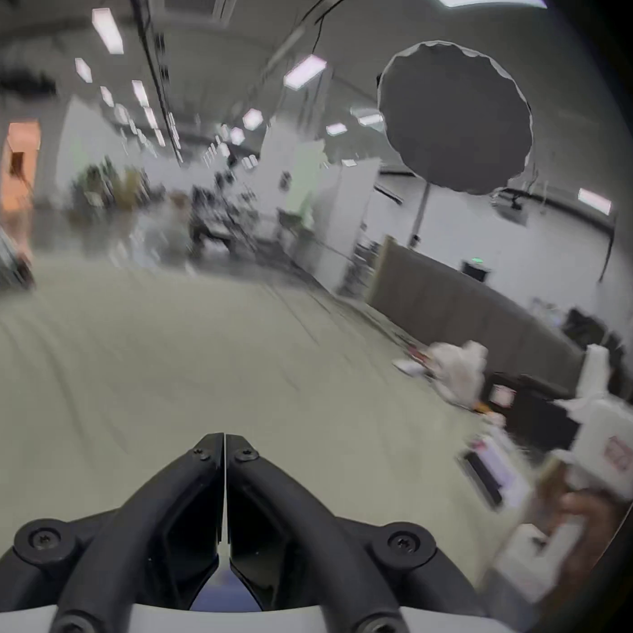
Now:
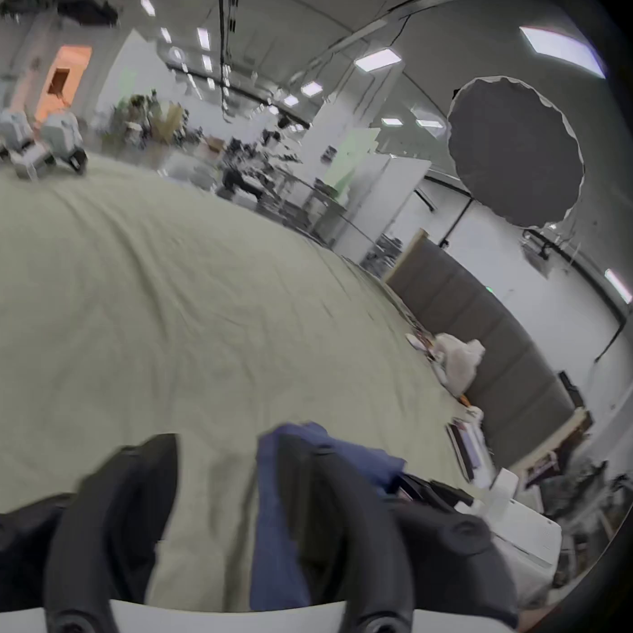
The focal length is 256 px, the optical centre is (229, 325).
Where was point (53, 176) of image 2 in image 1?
[2, 297]
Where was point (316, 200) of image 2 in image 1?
[284, 231]
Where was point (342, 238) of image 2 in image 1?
[319, 262]
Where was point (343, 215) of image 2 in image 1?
[313, 238]
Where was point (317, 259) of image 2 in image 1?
[282, 311]
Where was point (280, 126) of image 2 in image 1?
[231, 165]
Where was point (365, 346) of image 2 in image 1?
[339, 408]
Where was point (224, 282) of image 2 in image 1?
[160, 394]
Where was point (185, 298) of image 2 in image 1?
[115, 431]
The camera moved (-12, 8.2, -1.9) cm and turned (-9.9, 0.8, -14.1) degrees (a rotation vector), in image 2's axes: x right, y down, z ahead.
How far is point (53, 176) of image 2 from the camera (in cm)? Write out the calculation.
Same point in image 1: (2, 297)
Lens distortion: too large to triangulate
Depth: about 47.4 cm
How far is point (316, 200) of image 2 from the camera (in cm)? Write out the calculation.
Same point in image 1: (284, 231)
Lens distortion: too large to triangulate
Depth: about 409.1 cm
